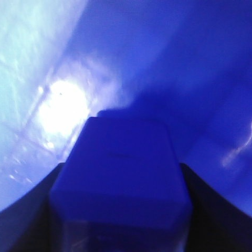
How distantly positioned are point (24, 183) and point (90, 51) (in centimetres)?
9.7

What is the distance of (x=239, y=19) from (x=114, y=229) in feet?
0.414

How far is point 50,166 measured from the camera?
0.170m

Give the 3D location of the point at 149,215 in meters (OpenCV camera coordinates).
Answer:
(0.007, 0.027, 0.079)

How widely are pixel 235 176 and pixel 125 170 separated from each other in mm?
97

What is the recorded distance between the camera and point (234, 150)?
0.522ft

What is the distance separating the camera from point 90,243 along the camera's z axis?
82mm

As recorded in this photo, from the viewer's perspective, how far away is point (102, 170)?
92 millimetres

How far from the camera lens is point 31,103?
0.540 feet

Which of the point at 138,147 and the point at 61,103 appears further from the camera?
the point at 61,103

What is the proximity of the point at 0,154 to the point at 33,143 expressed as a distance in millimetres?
25

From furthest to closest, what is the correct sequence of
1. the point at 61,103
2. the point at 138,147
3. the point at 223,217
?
the point at 61,103 → the point at 138,147 → the point at 223,217

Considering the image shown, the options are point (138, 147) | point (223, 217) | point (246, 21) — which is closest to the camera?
point (223, 217)

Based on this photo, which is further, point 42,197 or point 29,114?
point 29,114

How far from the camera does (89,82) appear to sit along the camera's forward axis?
158 millimetres

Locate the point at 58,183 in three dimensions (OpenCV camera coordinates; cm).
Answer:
(-2.1, 1.8, 8.3)

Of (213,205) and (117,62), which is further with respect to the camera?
(117,62)

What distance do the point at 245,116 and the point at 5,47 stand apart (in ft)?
0.491

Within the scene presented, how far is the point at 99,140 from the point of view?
11.5 cm

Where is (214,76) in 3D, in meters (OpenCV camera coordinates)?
(0.051, -0.028, 0.151)

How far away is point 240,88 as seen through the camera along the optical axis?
0.495ft

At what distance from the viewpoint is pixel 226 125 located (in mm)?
157
